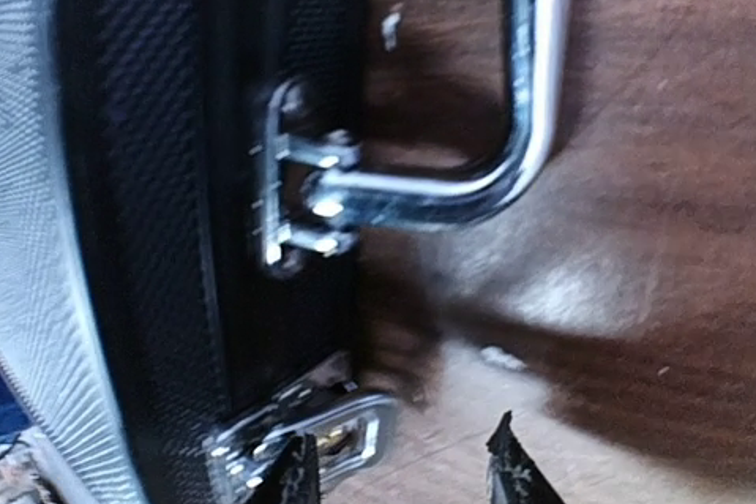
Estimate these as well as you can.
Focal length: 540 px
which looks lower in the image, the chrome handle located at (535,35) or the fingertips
The fingertips.
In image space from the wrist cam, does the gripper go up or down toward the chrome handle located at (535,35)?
Up.
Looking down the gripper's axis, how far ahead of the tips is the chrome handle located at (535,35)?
About 0.016 m.
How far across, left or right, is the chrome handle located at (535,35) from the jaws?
Right: 0.020 m.
